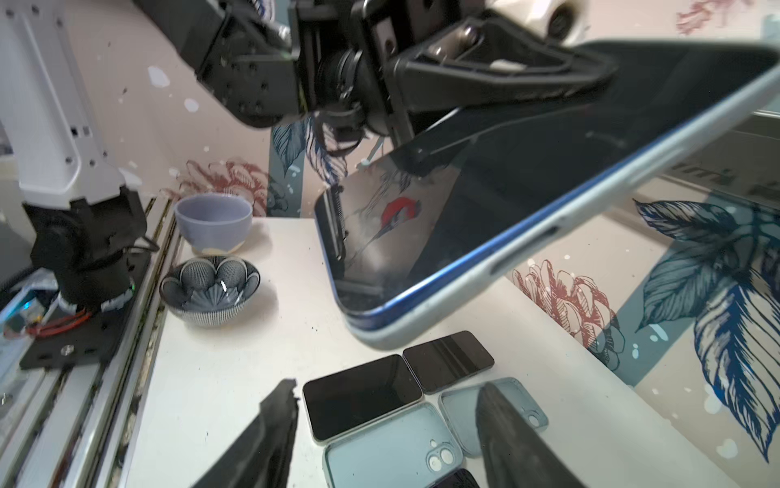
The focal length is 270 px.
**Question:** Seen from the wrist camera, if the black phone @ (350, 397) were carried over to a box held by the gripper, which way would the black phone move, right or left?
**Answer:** right

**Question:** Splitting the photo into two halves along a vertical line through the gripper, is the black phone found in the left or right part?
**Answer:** left

